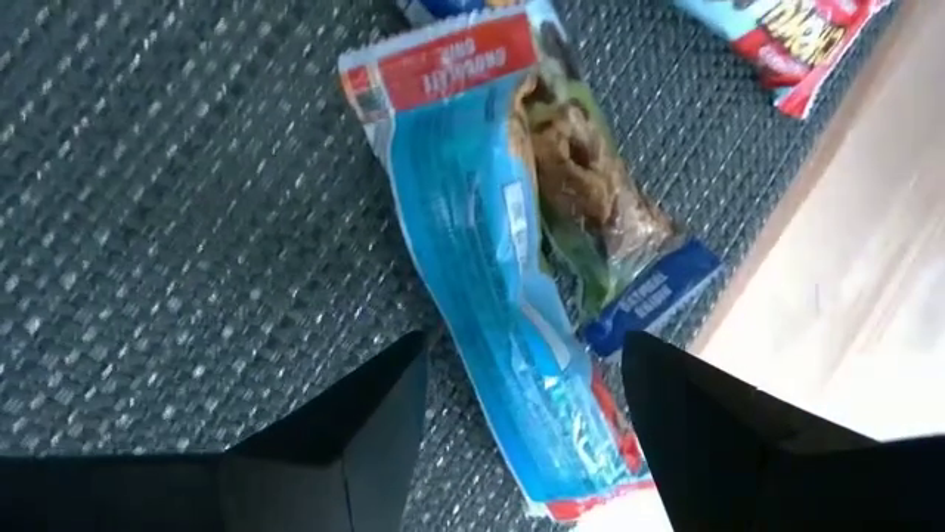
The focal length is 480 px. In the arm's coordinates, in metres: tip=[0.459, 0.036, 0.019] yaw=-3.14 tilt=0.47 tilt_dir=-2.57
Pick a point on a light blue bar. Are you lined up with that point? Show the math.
Light blue bar: pixel (473, 253)
Where the gripper would land: (515, 342)
Gap right in the image ≈ -0.012 m
Gap up in the image ≈ 0.022 m
Image right, in the arm's axes = (cos(yaw), sin(yaw)) = (cos(-3.14), sin(-3.14)) = (-1.000, -0.002)
Image up, in the arm's axes = (-sin(yaw), cos(yaw)) = (0.002, -1.000)
Move = gap right · image right + gap up · image up = -0.012 · (-1.000, -0.002) + 0.022 · (0.002, -1.000) = (0.012, -0.022) m
New position = tip + move = (0.459, 0.036) + (0.012, -0.022) = (0.471, 0.014) m
Length of the move = √(0.012² + (-0.022)²) = 0.025 m
Lined up (within 0.02 m)? 0.025 ≥ 0.02, so no
